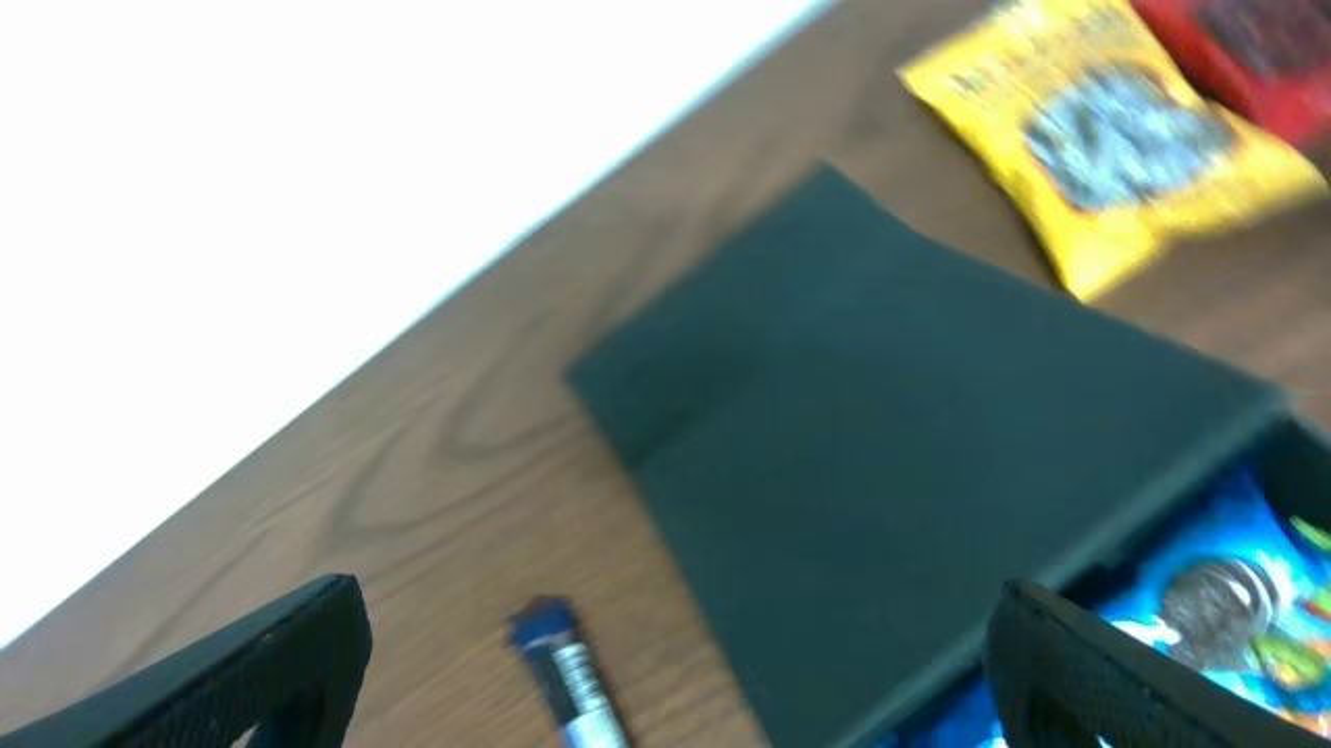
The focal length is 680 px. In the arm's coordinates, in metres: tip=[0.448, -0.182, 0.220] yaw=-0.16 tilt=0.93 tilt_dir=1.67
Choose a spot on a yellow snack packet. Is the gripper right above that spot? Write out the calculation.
Yellow snack packet: pixel (1130, 167)
Going straight down, the gripper lands at: (813, 656)
Error right in the picture ≈ 0.157 m
Error up in the picture ≈ 0.210 m
Picture right, in the arm's axes = (cos(yaw), sin(yaw)) = (cos(-0.16), sin(-0.16)) = (0.987, -0.159)
Picture up, in the arm's axes = (-sin(yaw), cos(yaw)) = (0.159, 0.987)
Move = error right · picture right + error up · picture up = 0.157 · (0.987, -0.159) + 0.210 · (0.159, 0.987) = (0.188, 0.182) m
New position = tip + move = (0.448, -0.182) + (0.188, 0.182) = (0.636, 0.000) m
Distance to move = √(0.188² + 0.182²) = 0.262 m
Lined up (within 0.02 m)? 0.262 ≥ 0.02, so no
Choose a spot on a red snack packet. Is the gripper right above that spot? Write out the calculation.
Red snack packet: pixel (1250, 44)
Going straight down, the gripper lands at: (813, 656)
Error right in the picture ≈ 0.220 m
Error up in the picture ≈ 0.267 m
Picture right, in the arm's axes = (cos(yaw), sin(yaw)) = (cos(-0.16), sin(-0.16)) = (0.987, -0.159)
Picture up, in the arm's axes = (-sin(yaw), cos(yaw)) = (0.159, 0.987)
Move = error right · picture right + error up · picture up = 0.220 · (0.987, -0.159) + 0.267 · (0.159, 0.987) = (0.260, 0.229) m
New position = tip + move = (0.448, -0.182) + (0.260, 0.229) = (0.708, 0.047) m
Distance to move = √(0.260² + 0.229²) = 0.346 m
Lined up (within 0.02 m)? 0.346 ≥ 0.02, so no
